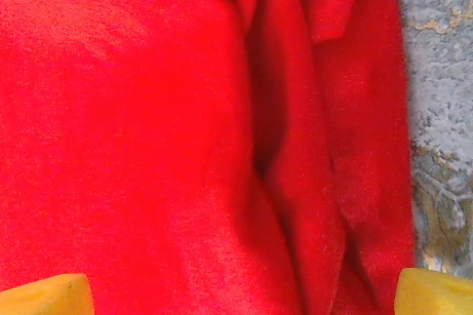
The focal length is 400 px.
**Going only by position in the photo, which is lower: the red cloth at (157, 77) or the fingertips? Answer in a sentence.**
In the photo, the fingertips appear lower than the red cloth at (157, 77).

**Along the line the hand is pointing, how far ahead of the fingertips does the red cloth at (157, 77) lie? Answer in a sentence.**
The forward offset of the red cloth at (157, 77) from the gripper's fingertips along the gripper's pointing direction is 0.042m.

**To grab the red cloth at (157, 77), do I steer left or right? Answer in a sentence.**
With respect to the fingers, the red cloth at (157, 77) is located on the left.

